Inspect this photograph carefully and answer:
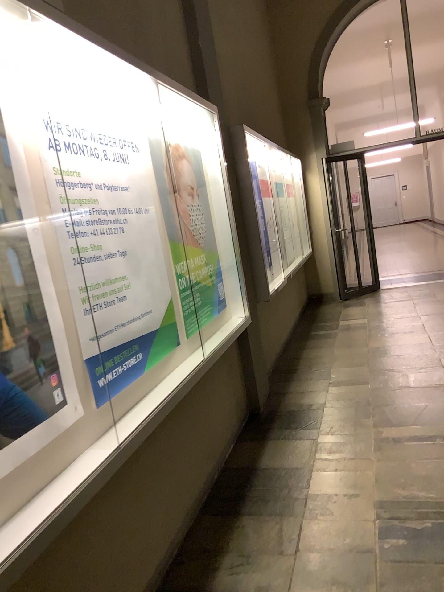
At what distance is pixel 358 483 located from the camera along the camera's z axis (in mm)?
2549

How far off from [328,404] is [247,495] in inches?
49.0

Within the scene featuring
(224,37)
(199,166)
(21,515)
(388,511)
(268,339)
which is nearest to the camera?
(21,515)

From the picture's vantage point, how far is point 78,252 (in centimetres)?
175

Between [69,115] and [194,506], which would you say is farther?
[194,506]

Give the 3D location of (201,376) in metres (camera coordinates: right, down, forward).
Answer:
(-0.12, 0.51, 2.86)

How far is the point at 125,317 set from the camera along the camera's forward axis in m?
2.01

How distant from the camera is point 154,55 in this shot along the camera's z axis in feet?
9.08

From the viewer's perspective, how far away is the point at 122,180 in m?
2.13

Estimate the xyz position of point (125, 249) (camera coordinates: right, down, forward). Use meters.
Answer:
(-0.41, -0.17, 2.08)

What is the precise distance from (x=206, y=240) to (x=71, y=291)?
1603 mm

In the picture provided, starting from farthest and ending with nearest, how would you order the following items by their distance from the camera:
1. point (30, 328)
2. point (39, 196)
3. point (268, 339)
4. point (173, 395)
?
point (268, 339) → point (173, 395) → point (39, 196) → point (30, 328)

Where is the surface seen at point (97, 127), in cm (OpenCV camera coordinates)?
(-50, -65, 197)

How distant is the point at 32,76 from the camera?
5.09 feet

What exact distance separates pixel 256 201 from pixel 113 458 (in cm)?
301

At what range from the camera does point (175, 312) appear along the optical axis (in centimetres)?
251

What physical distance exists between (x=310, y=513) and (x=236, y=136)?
3098 mm

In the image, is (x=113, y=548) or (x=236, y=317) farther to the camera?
(x=236, y=317)

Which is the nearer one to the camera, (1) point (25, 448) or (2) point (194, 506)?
(1) point (25, 448)

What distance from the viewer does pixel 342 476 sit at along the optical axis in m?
2.64

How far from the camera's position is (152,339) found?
223 cm

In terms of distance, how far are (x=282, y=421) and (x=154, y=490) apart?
1537 mm

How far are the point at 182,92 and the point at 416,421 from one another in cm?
247
